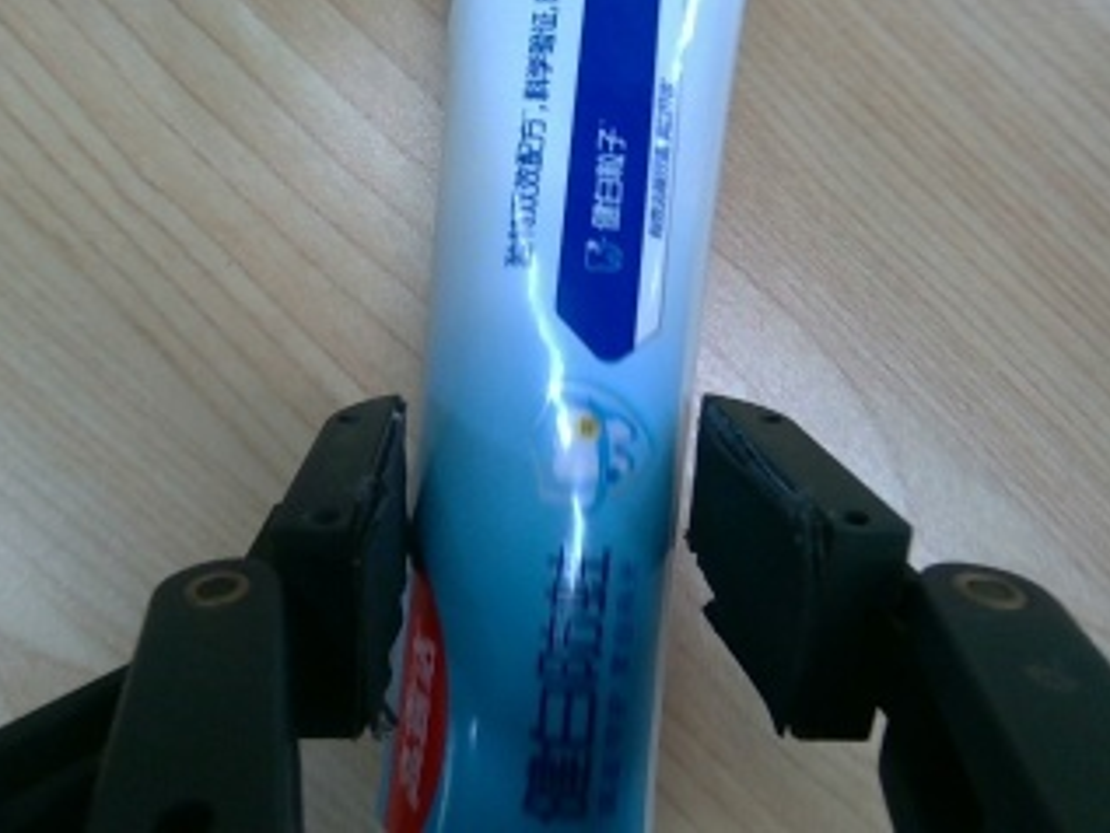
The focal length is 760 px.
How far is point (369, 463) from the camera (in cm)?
8.1
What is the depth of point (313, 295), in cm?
13.2
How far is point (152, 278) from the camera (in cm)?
13.3
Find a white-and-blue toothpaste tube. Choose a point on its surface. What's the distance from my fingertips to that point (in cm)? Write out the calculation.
Where the fingertips would meet: pixel (545, 456), depth: about 11.2 cm
White-and-blue toothpaste tube: pixel (593, 71), depth: about 10.2 cm
Forward = object depth - fingertip depth = 10.2 - 11.2 = -1.0 cm
Right of the fingertips: about 0.6 cm
Down from the fingertips: about -5.2 cm
Straight-line distance = sqrt(forward^2 + right^2 + down^2) = sqrt((-1.0)^2 + 0.6^2 + (-5.2)^2) = 5.3 cm
